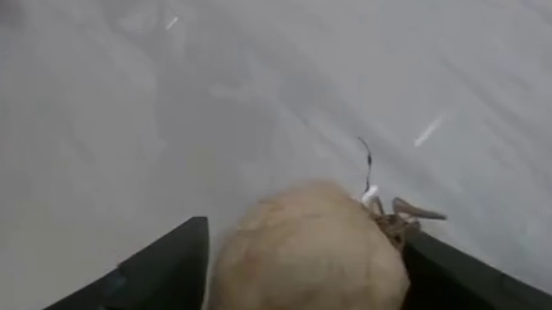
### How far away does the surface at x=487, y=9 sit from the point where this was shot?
The surface at x=487, y=9 appears at a camera distance of 0.11 meters.

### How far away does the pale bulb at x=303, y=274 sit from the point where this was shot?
The pale bulb at x=303, y=274 appears at a camera distance of 0.08 meters.

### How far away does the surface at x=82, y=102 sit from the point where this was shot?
The surface at x=82, y=102 appears at a camera distance of 0.12 meters.

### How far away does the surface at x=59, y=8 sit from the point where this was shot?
The surface at x=59, y=8 appears at a camera distance of 0.14 meters.

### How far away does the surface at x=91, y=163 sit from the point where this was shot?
The surface at x=91, y=163 appears at a camera distance of 0.12 meters.

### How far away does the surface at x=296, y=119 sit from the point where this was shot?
The surface at x=296, y=119 appears at a camera distance of 0.11 meters.

